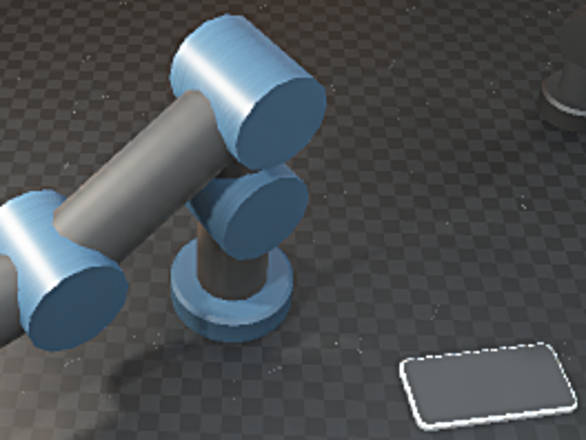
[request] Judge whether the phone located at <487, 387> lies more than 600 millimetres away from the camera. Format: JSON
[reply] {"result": true}
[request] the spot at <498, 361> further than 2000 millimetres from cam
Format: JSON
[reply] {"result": false}
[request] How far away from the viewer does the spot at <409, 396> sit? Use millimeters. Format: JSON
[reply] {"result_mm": 1000}
